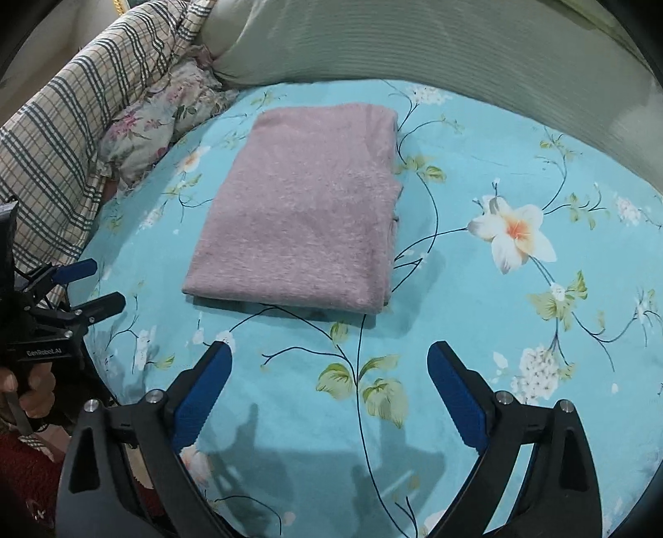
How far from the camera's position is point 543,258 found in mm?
185

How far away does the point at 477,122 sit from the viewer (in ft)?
0.97

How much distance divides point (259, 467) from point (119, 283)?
350 millimetres

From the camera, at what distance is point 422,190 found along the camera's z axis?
27.4 cm

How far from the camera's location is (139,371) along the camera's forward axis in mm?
219

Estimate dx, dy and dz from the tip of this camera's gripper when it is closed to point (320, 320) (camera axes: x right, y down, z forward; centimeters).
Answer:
(-1.1, 0.3, 9.2)

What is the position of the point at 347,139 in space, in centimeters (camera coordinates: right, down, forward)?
(1.8, -15.9, 27.0)

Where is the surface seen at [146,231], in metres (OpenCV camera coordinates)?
(-0.326, -0.076, 0.355)

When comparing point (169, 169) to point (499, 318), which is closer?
point (499, 318)

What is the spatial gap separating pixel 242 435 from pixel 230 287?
0.444 ft

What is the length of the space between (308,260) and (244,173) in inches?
6.15

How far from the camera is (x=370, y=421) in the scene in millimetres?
166

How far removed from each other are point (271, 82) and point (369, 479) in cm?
72.1

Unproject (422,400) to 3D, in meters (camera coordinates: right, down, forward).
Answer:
(0.066, 0.093, 0.163)

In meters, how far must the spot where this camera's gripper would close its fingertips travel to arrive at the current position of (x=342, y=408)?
0.08

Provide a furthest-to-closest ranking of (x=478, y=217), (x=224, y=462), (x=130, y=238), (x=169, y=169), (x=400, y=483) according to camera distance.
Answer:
(x=169, y=169), (x=130, y=238), (x=478, y=217), (x=224, y=462), (x=400, y=483)

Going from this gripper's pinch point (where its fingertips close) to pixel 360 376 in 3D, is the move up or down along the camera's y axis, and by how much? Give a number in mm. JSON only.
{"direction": "down", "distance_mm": 44}

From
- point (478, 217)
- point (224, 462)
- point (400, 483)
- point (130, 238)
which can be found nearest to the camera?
point (400, 483)

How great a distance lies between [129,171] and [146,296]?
16.91 inches

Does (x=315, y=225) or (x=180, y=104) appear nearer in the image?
(x=315, y=225)

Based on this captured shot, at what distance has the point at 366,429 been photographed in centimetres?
16.3

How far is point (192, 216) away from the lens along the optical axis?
339mm

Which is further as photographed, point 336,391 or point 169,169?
point 169,169

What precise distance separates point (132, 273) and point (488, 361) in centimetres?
46.1

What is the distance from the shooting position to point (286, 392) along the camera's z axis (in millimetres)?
192

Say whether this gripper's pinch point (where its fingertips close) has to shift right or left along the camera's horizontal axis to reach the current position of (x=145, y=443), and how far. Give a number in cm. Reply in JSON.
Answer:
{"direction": "left", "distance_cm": 5.3}

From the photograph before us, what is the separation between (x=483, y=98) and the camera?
1.006ft
